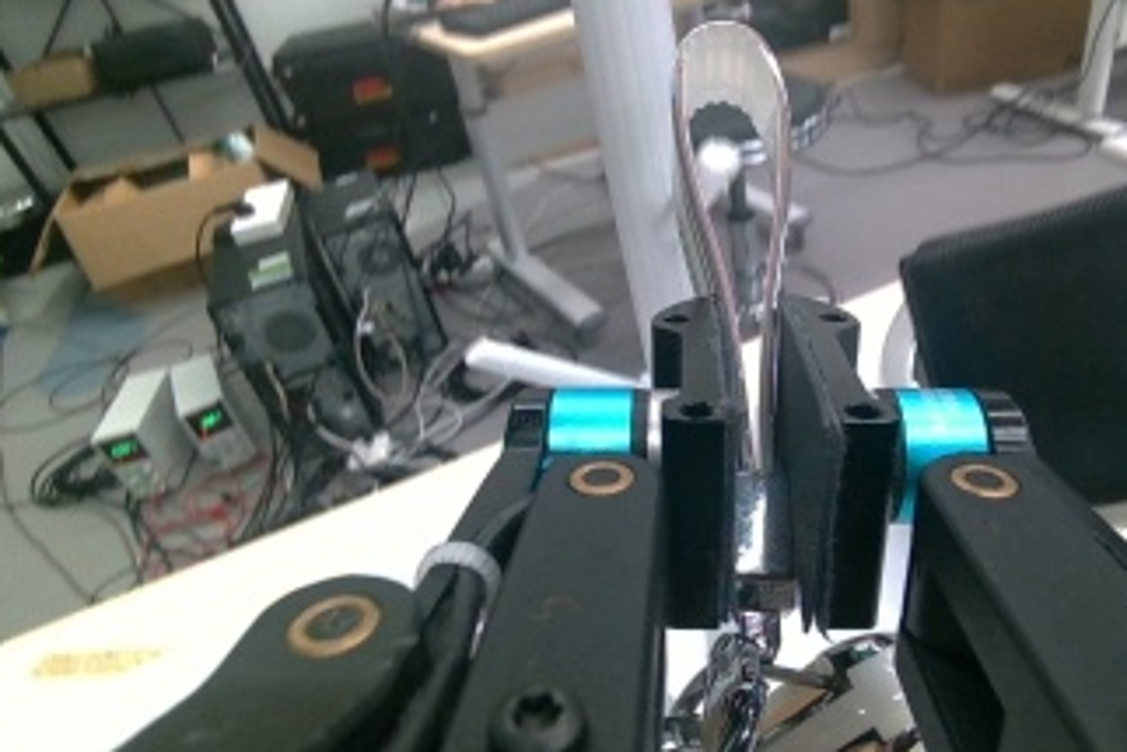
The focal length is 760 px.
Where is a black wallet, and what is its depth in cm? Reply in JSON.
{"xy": [1072, 295], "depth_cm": 24.5}
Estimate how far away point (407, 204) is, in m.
2.299
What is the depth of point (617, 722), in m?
0.046
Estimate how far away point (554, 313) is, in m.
1.639
